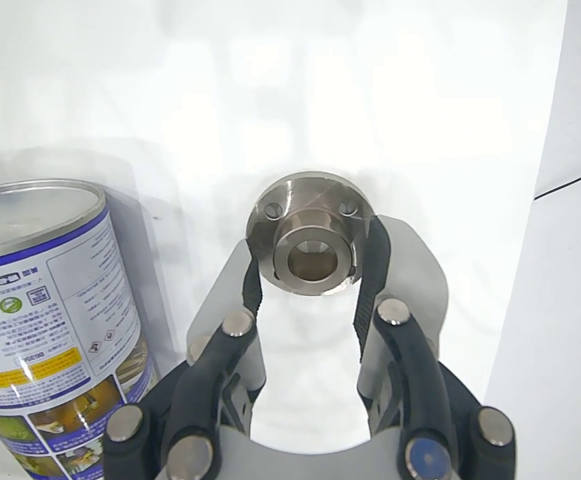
depth difference (pixel column 131, row 247 farther than pixel column 297, row 172) (centimetres) = 2.3
depth difference (pixel column 327, row 341 farther than pixel column 30, row 150) (centimetres) = 4.0
depth difference (pixel column 56, row 447 farther than pixel column 309, row 231) (centimetres) = 2.1
